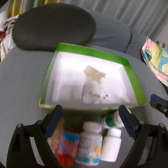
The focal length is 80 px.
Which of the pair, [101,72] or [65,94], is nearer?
[65,94]

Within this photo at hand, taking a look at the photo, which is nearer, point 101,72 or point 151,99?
point 151,99

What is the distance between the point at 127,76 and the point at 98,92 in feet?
0.519

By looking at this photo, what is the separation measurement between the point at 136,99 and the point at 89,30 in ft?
0.981

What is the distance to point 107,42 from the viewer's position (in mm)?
453

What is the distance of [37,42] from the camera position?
9.33 inches

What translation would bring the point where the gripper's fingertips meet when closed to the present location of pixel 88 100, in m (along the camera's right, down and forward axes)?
(-0.002, 0.005, 0.068)

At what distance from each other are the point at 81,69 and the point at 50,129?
22.4 centimetres

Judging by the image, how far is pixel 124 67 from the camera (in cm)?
28.6

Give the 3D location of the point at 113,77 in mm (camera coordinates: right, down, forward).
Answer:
(113, -27, 291)

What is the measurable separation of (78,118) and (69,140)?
0.236 feet

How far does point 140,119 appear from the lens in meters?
0.212

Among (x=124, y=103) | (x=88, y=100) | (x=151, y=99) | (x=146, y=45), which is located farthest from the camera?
(x=146, y=45)

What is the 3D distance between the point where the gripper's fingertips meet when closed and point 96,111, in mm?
31

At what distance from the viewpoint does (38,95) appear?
18.2 centimetres

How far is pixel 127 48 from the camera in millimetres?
497

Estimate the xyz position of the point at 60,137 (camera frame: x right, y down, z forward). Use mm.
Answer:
(-43, 92, 112)

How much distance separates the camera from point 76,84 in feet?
0.758

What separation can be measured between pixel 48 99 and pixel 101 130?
0.152 meters

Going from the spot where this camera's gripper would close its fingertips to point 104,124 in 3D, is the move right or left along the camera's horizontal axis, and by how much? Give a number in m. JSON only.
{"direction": "right", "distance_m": 0.035}

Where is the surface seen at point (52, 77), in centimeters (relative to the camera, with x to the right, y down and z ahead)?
(-8.6, -1.9, 20.3)

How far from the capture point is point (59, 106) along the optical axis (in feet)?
0.336

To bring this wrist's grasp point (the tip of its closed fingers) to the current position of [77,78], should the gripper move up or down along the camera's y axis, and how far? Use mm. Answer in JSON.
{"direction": "up", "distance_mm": 53}

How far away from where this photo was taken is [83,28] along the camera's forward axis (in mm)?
252

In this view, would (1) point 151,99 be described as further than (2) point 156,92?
No

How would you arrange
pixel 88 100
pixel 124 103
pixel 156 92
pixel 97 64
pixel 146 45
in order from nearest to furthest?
pixel 88 100 < pixel 124 103 < pixel 97 64 < pixel 156 92 < pixel 146 45

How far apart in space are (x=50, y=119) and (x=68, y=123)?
0.343 ft
